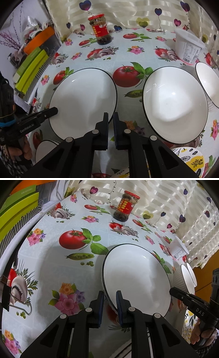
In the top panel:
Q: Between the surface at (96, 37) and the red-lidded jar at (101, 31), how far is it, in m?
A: 0.039 metres
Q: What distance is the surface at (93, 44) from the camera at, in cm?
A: 34.8 centimetres
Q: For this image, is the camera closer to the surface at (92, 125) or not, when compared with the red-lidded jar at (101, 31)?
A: yes
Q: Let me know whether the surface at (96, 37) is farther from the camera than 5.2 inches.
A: yes
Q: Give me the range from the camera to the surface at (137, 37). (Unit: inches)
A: 11.7 inches
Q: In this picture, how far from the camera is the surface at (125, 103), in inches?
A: 6.5 inches
